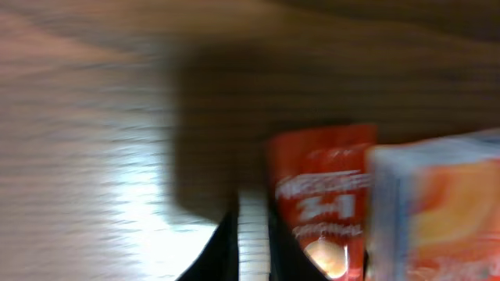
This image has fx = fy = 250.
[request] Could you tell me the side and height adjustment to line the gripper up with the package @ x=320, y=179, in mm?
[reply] Right by 25 mm and up by 23 mm
